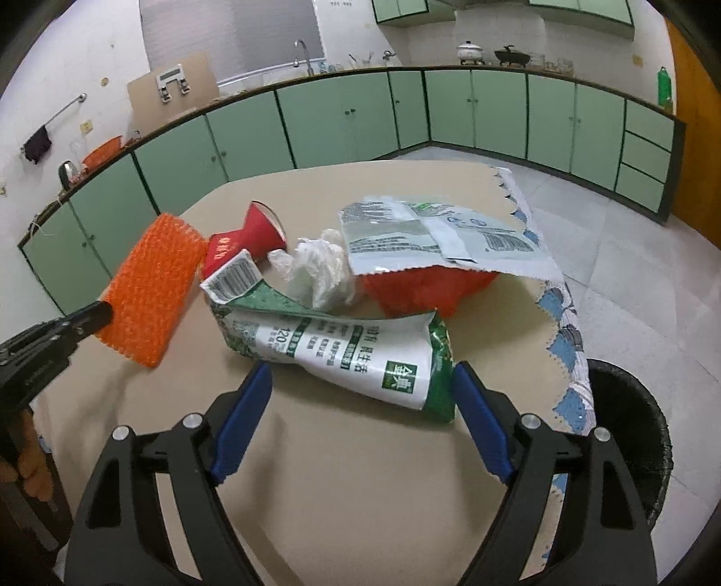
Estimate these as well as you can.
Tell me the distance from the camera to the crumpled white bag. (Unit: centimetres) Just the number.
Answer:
16.4
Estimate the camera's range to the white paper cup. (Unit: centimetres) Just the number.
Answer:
Not found.
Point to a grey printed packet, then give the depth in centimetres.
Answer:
(432, 235), 13.6 cm
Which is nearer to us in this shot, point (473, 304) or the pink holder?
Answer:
Pink holder not visible.
